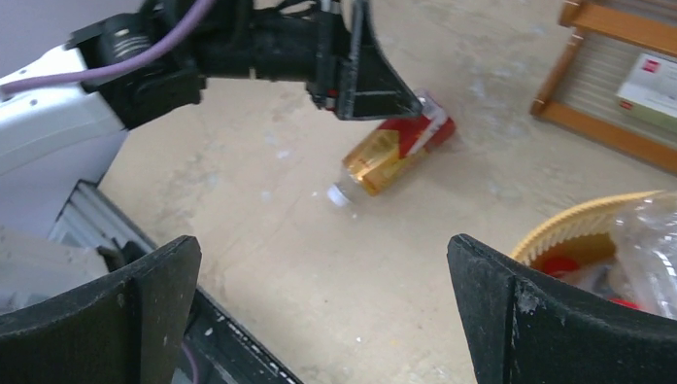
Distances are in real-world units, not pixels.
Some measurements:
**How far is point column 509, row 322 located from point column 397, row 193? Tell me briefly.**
My estimate is 0.474 m.

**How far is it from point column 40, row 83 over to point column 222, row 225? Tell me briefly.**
Close to 0.396 m.

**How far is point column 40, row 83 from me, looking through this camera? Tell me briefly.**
Roughly 0.298 m from the viewpoint.

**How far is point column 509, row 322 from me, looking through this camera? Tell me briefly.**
The camera is 0.101 m from point column 509, row 322.

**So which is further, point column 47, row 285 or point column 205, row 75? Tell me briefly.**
Point column 47, row 285 is the farther one.

